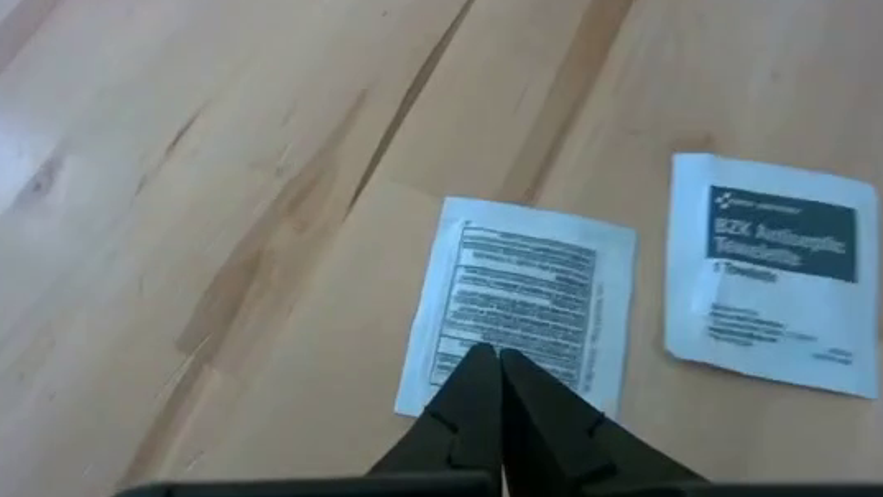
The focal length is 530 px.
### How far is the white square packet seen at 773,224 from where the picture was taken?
The camera is 5.3 inches from the white square packet seen at 773,224.

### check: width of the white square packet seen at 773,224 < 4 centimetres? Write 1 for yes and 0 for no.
0

